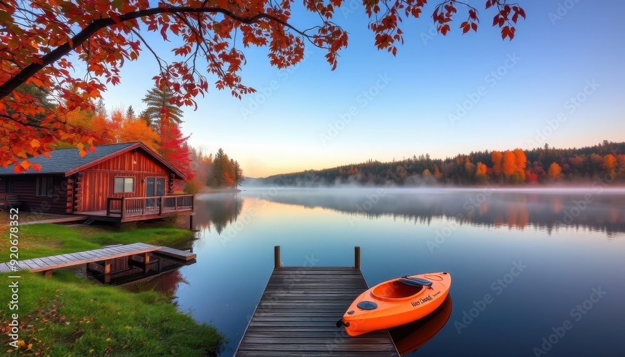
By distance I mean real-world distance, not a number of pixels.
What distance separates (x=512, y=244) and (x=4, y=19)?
23861 mm

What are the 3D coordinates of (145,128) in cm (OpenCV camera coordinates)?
(-1866, -560, 3100)

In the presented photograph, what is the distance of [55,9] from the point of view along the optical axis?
3.33 m

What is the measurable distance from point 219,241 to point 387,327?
15.2 m

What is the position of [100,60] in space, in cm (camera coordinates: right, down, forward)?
(-295, -165, 386)

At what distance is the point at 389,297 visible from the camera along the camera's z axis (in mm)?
7875

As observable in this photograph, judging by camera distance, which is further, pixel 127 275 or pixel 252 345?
pixel 127 275

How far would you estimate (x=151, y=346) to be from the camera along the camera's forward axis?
5516 mm

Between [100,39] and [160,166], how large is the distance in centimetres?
1988

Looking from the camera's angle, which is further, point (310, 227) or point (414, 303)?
point (310, 227)

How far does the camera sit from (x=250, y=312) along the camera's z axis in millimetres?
8945

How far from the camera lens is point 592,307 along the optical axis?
10.0 m

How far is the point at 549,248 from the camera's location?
1795cm

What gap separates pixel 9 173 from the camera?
19188mm

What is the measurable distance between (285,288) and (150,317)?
3.51 metres

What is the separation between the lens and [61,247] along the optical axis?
448 inches

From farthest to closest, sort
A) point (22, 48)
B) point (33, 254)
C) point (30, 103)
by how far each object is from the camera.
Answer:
point (33, 254) > point (30, 103) > point (22, 48)

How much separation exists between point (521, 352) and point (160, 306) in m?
9.97

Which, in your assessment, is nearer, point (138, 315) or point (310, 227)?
point (138, 315)

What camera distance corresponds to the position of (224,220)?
28.9 m

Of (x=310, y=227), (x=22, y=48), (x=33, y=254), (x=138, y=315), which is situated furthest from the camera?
(x=310, y=227)

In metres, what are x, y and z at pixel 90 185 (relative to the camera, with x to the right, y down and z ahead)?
(-13.70, 0.42, 17.06)

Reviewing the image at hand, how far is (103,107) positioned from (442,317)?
56982 millimetres
